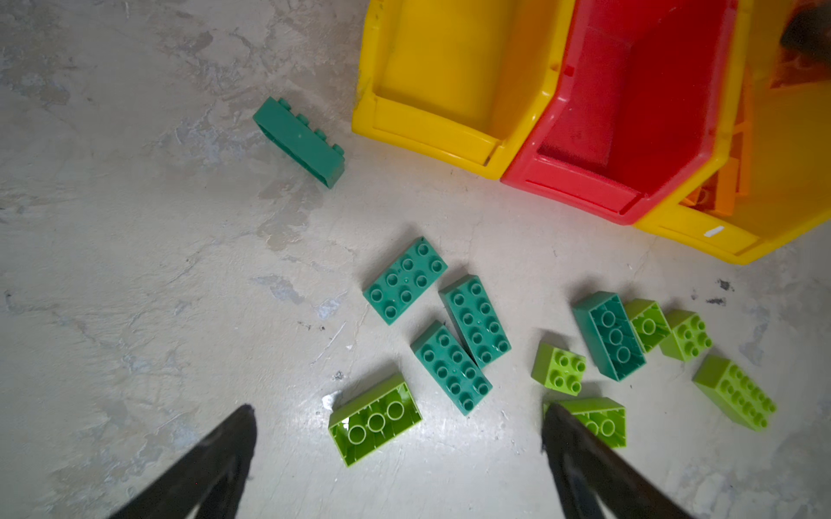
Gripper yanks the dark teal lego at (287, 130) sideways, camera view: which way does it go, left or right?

Right.

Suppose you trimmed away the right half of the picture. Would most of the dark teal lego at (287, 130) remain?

Yes.

